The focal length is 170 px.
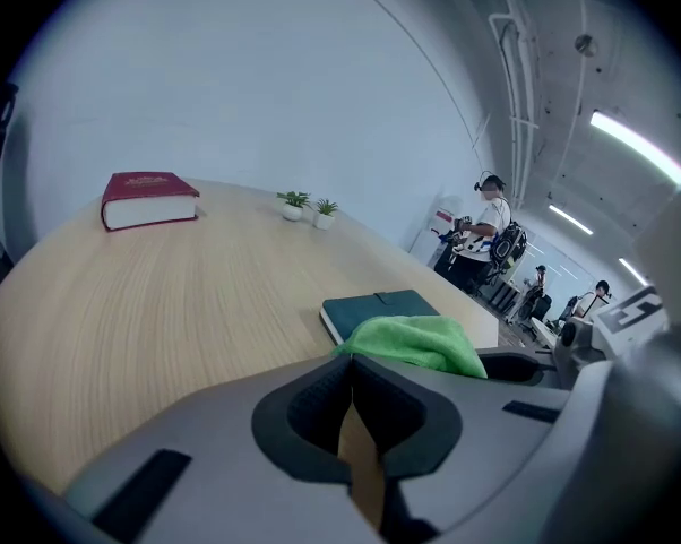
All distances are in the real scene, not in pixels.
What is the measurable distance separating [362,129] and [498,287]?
16.378ft

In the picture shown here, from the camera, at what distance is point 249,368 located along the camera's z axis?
0.120m

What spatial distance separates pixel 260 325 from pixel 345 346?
0.285 ft

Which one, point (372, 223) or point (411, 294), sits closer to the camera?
point (411, 294)

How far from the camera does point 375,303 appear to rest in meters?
0.233

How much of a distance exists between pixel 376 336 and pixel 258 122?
37.30 inches

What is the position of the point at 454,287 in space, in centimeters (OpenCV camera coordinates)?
(40.4, 5.9, 53.9)

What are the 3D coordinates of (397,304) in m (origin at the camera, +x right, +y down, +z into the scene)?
(0.088, 0.051, 0.253)

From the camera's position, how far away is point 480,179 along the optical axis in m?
2.078

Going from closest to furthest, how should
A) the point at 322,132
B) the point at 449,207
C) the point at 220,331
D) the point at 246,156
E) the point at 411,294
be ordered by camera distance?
the point at 220,331 < the point at 411,294 < the point at 246,156 < the point at 322,132 < the point at 449,207

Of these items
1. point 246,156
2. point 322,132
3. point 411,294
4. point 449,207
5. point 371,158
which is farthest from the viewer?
point 449,207

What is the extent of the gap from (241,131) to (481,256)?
6.527 feet

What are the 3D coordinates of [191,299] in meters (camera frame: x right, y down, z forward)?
(-0.155, 0.029, 0.147)

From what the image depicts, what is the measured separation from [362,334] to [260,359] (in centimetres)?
8.9

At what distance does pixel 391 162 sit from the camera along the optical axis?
110.8 centimetres

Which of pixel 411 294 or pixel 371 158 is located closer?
pixel 411 294

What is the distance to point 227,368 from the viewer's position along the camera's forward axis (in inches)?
4.41

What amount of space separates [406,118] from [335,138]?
643 mm

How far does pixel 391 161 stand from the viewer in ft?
3.615

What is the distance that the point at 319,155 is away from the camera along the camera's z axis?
82.8cm

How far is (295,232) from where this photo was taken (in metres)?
0.417

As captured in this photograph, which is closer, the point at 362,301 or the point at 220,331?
the point at 220,331

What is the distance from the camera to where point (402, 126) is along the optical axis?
960 millimetres
